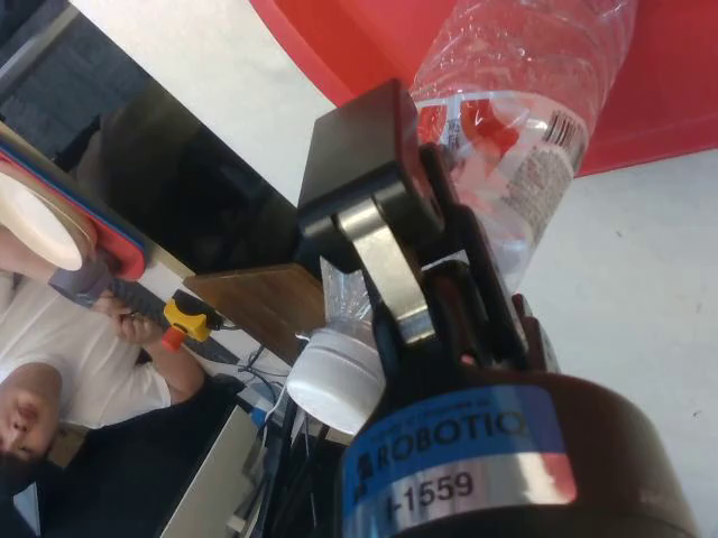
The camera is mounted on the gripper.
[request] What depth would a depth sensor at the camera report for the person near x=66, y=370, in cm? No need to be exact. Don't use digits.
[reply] one hundred fifty-four centimetres
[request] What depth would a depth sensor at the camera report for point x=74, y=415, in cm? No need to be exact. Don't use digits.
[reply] one hundred fifty-five centimetres
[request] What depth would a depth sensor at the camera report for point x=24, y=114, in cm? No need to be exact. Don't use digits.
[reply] two hundred eighty-five centimetres
